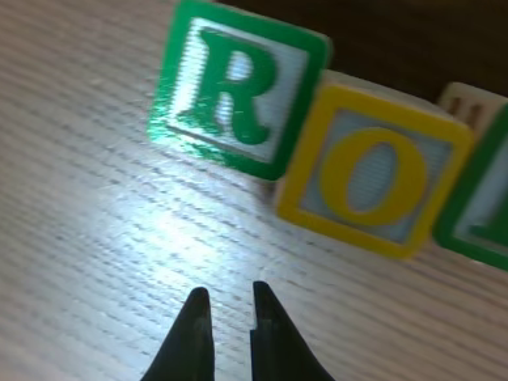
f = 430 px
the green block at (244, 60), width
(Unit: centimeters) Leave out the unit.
2.9

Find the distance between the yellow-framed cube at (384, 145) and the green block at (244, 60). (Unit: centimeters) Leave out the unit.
3.1

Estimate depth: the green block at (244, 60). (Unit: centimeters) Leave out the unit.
8.0

